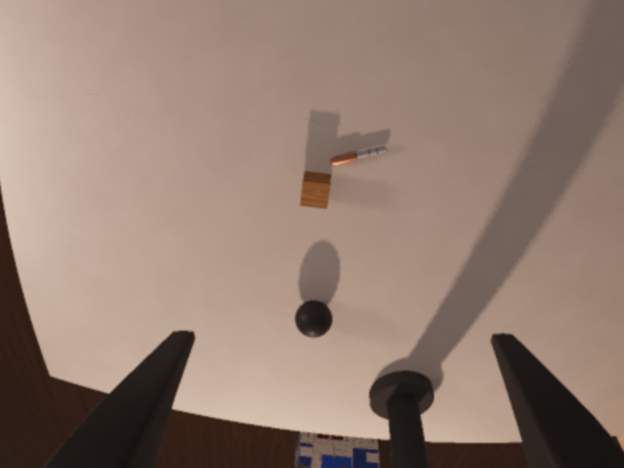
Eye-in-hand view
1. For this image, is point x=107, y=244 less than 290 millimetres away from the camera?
no
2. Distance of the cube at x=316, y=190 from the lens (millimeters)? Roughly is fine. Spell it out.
three hundred ninety-nine millimetres
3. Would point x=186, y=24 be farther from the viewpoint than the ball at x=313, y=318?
no
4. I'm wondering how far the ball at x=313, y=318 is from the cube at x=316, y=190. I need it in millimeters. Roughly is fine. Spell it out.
one hundred forty-four millimetres
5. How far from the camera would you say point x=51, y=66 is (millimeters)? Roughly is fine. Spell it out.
three hundred seventy-four millimetres
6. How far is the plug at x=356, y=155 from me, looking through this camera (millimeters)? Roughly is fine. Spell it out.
four hundred millimetres
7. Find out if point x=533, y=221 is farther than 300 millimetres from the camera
yes
